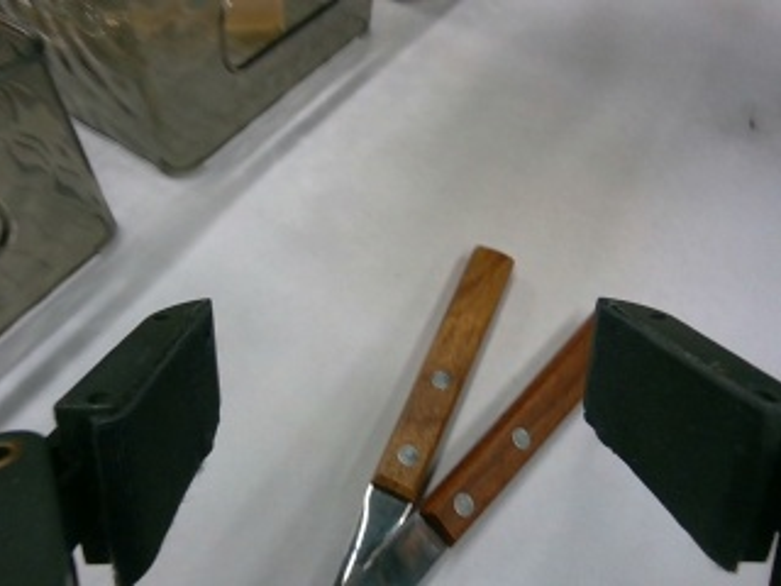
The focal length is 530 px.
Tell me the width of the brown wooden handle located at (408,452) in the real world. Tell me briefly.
To fit around the brown wooden handle located at (408,452), the fingers should spread 1.4 cm.
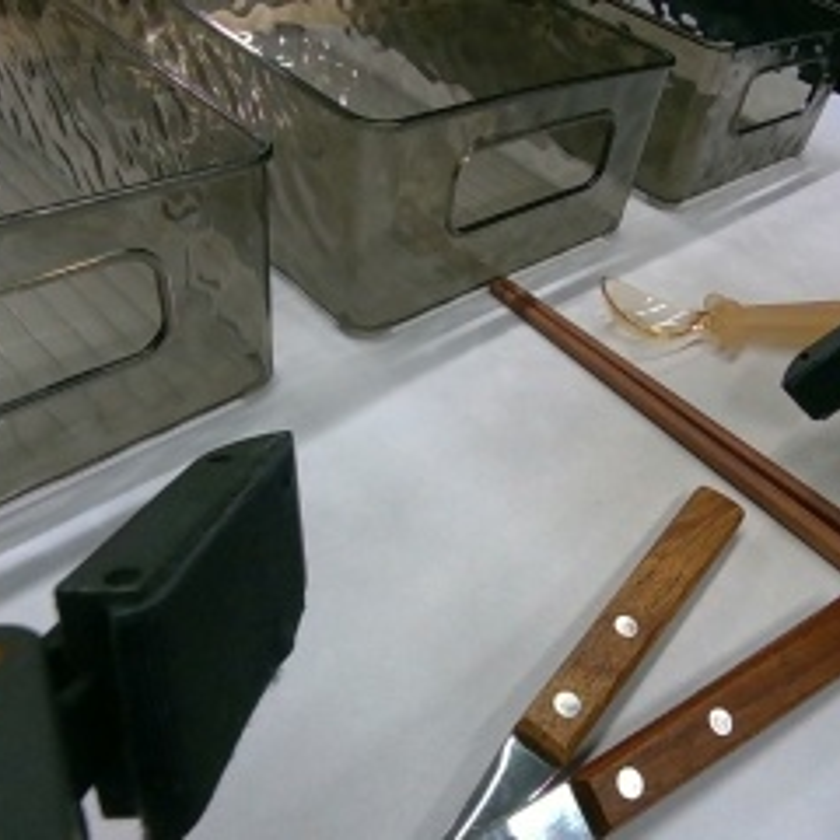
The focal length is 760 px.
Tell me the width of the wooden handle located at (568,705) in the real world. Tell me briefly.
To fit around the wooden handle located at (568,705), the fingers should spread 1.3 cm.
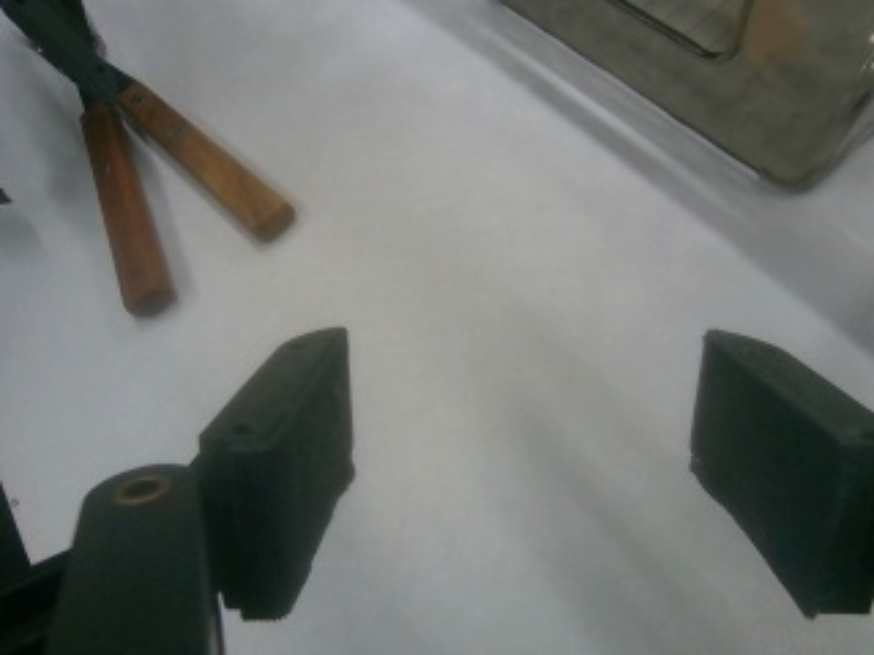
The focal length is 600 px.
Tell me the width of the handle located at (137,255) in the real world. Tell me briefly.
To fit around the handle located at (137,255), the fingers should spread 1.5 cm.
